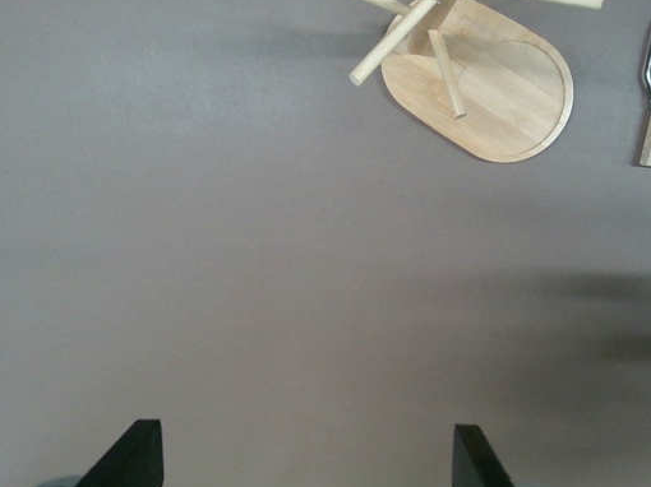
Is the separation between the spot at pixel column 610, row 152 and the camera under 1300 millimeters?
yes
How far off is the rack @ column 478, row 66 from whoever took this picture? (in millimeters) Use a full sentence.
From the look of it, the rack @ column 478, row 66 is 534 millimeters from the camera.
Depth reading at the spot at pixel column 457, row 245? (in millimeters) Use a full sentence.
The distance between the camera and the spot at pixel column 457, row 245 comes out to 586 millimeters.
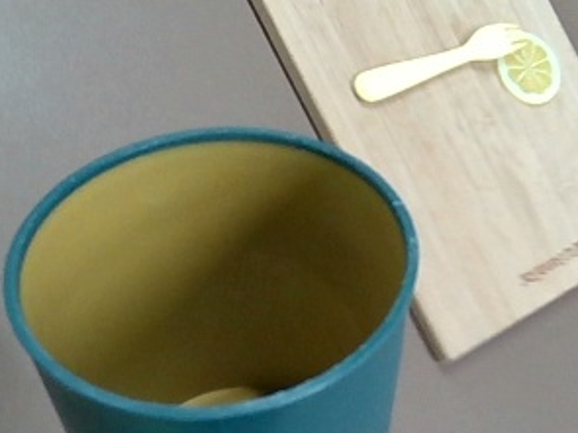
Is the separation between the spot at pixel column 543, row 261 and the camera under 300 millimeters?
no
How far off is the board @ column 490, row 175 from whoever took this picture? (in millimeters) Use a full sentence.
From the look of it, the board @ column 490, row 175 is 576 millimeters from the camera.
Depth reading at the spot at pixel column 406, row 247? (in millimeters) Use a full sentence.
The distance between the camera and the spot at pixel column 406, row 247 comes out to 158 millimeters.
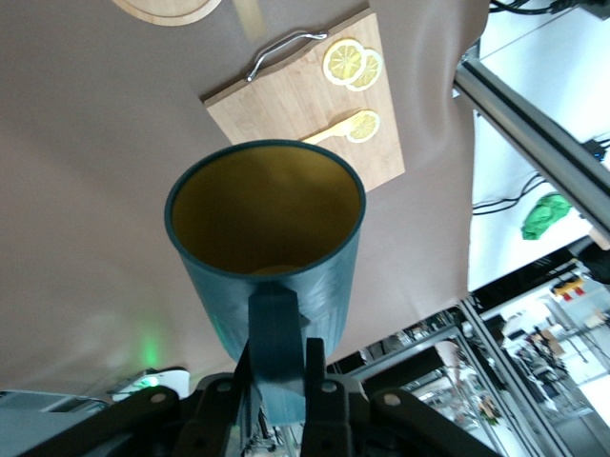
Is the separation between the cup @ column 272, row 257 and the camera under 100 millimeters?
no
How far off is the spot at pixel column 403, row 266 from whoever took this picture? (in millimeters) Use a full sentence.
From the look of it, the spot at pixel column 403, row 266 is 1096 millimeters from the camera.
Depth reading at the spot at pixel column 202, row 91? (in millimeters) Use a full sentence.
The distance between the camera and the spot at pixel column 202, row 91 comes out to 461 millimeters.
